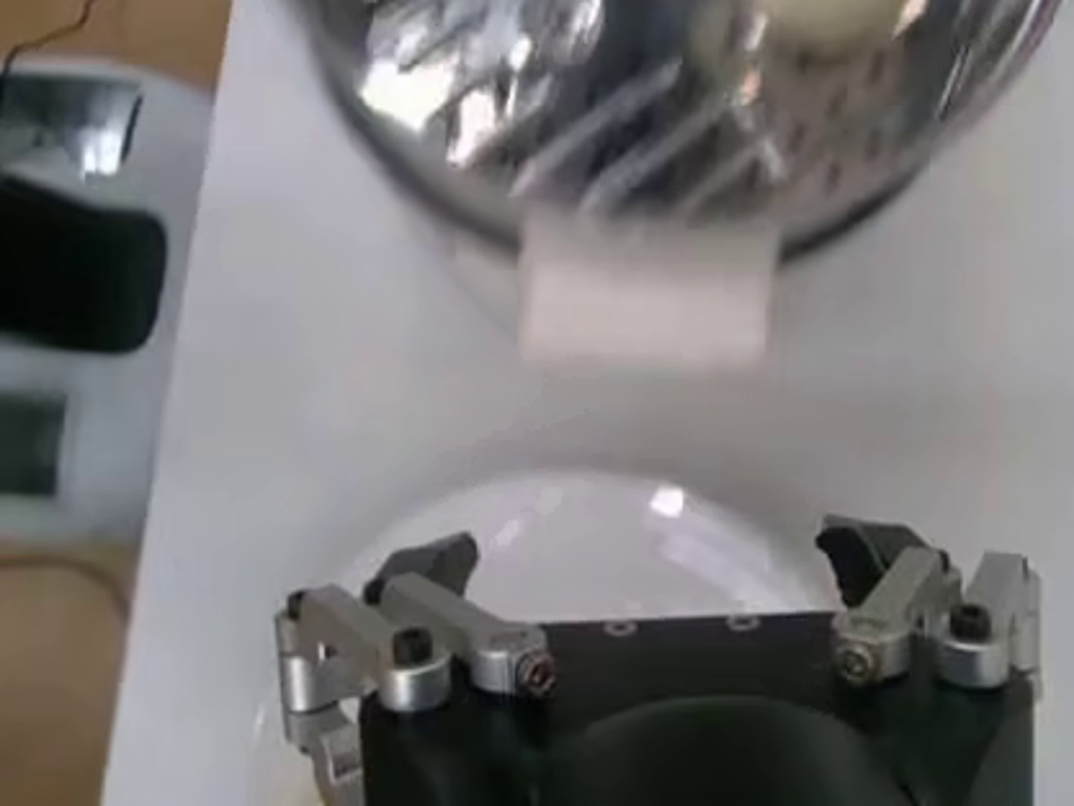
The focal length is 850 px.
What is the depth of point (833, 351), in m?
0.495
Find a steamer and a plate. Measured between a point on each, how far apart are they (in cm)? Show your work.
Steamer: pixel (652, 37), depth ≈ 35.3 cm
Plate: pixel (601, 534), depth ≈ 44.9 cm
Difference in the image plane ≈ 22.9 cm
Depth difference = 44.9 - 35.3 = 9.6 cm
Total distance = sqrt(difference in the image plane^2 + depth difference^2) = sqrt(22.9^2 + 9.6^2) = 24.8 cm
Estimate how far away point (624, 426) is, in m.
0.474
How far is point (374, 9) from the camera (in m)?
0.345
